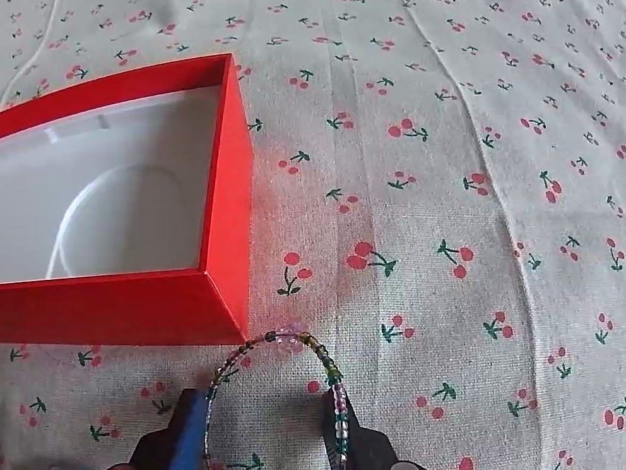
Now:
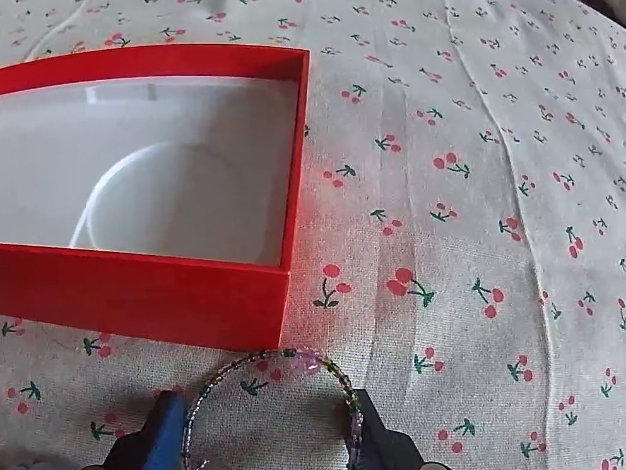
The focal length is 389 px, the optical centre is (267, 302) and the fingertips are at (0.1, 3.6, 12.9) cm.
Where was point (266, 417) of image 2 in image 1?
[240, 402]
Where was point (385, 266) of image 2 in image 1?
[344, 243]
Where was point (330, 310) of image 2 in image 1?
[293, 296]
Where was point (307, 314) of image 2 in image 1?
[271, 303]
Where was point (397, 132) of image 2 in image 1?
[348, 109]
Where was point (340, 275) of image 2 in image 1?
[300, 261]
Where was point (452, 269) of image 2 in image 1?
[414, 235]
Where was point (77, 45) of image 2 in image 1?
[42, 84]
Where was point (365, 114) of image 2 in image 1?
[314, 97]
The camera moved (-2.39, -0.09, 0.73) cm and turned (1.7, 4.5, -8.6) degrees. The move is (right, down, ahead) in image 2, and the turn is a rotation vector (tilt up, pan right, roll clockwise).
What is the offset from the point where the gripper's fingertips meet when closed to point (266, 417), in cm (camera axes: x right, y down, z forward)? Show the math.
Same point in image 1: (240, 402)
Lens distortion: small
Corrected for the turn = (240, 402) rotated by (-1.7, -4.5, 8.6) degrees = (193, 408)
Disparity in x = 193 - 266 = -73 px
Pixels from centre = 193 - 267 = -74 px
Depth = (focal length * move right - pixels from centre * move ahead) / disparity = (389 * (-2.39) - (-74) * 0.73) / (-73) = (-929.71 - (-54.02)) / (-73) = -875.69 / (-73) = 12.0 cm
Right of the camera: about 0.0 cm
Down from the camera: about 3.7 cm
From the fingertips = (right, down, depth) - fingertips = (0.0, 3.7, 12.0) - (0.1, 3.6, 12.9) = (-0.1, 0.1, -0.9) cm
If I closed now, would that point be between the fingertips? yes
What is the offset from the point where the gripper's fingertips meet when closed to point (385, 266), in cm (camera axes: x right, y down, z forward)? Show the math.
Same point in image 1: (344, 243)
Lens distortion: small
Corrected for the turn = (344, 243) rotated by (-1.7, -4.5, 8.6) degrees = (319, 265)
Disparity in x = 319 - 385 = -66 px
Pixels from centre = 319 - 267 = 52 px
Depth = (focal length * move right - pixels from centre * move ahead) / disparity = (389 * (-2.39) - 52 * 0.73) / (-66) = (-929.71 - 37.96) / (-66) = -967.67 / (-66) = 14.7 cm
Right of the camera = (x - centre x) * depth / focal length = (385 - 267) * 14.7 / 389 = 4.5 cm
Down from the camera = (y - centre y) * depth / focal length = (266 - 302) * 14.7 / 389 = -1.4 cm
From the fingertips = (right, down, depth) - fingertips = (4.5, -1.4, 14.7) - (0.1, 3.6, 12.9) = (4.4, -5.0, 1.8) cm
If I closed now, would that point be between the fingertips? no
